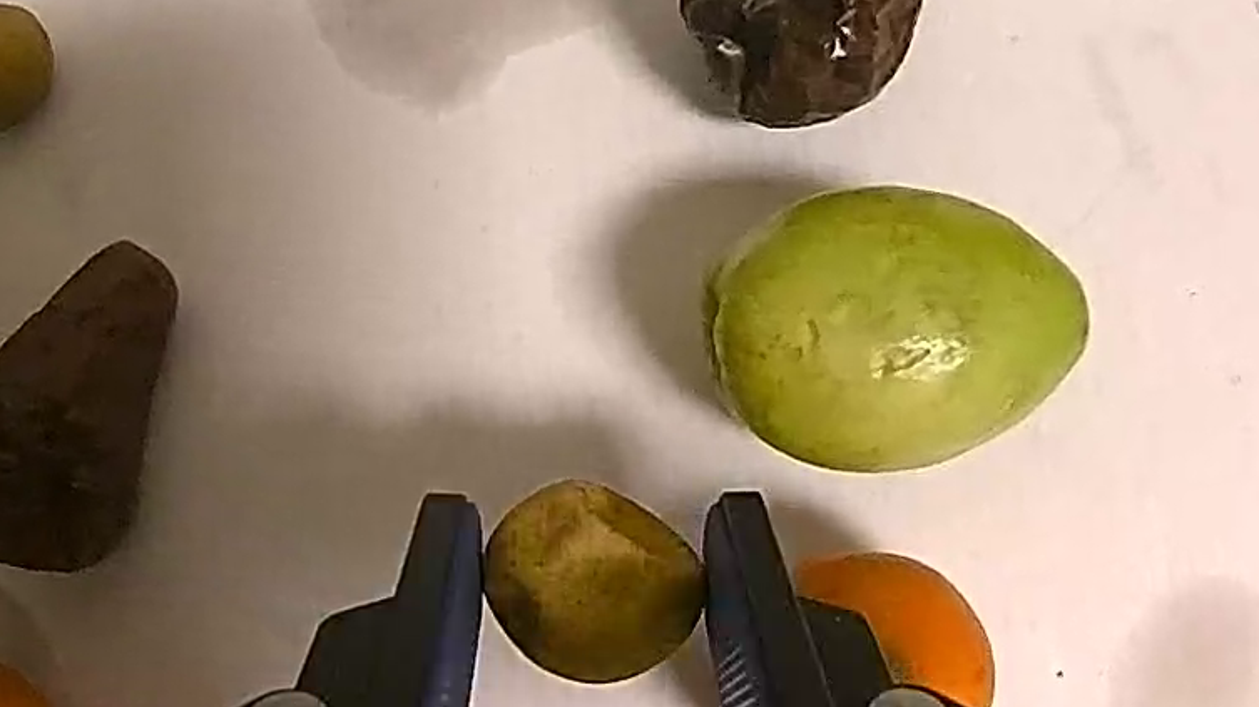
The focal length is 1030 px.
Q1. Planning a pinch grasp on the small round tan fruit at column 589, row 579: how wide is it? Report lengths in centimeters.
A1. 2.5 centimeters.

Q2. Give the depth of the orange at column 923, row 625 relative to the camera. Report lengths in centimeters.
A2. 11.4 centimeters.

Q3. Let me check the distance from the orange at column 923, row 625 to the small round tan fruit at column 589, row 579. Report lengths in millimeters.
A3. 42 millimeters.

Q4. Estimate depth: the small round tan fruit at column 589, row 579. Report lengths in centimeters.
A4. 10.9 centimeters.

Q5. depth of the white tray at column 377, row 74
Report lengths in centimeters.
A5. 18.0 centimeters.

